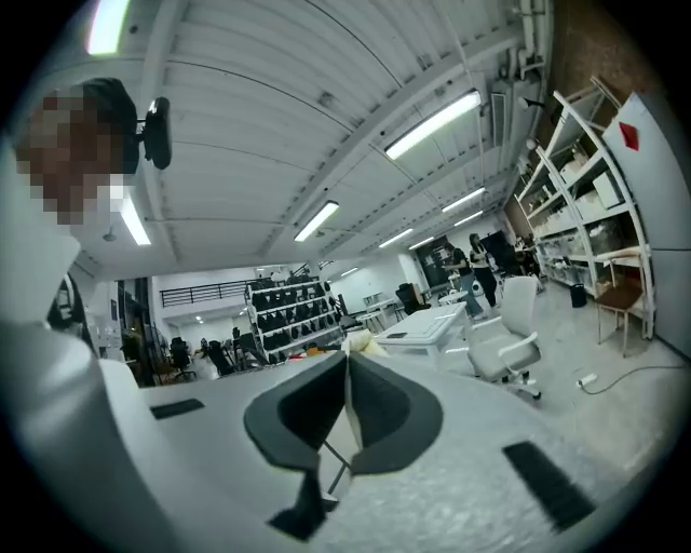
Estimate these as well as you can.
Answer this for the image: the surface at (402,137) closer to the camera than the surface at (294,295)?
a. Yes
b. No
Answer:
a
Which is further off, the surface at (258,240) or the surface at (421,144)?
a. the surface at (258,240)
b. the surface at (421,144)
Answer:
a
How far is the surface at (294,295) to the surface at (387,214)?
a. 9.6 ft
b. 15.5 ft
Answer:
a
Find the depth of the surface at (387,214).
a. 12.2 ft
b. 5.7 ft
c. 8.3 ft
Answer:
a
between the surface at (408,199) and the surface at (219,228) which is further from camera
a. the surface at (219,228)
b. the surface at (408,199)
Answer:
b
